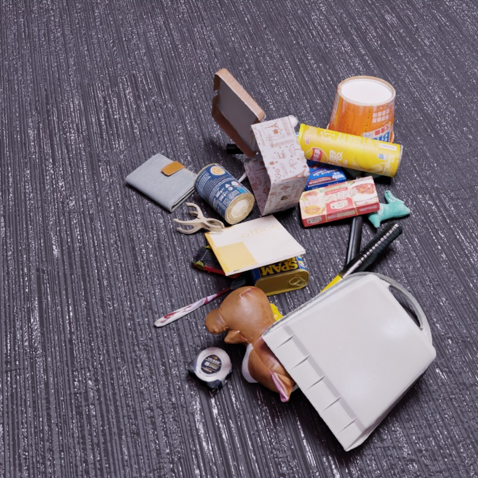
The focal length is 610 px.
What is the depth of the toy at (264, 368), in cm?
100.2
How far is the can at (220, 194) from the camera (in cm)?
122.1
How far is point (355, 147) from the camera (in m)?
1.217
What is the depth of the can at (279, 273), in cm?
112.9
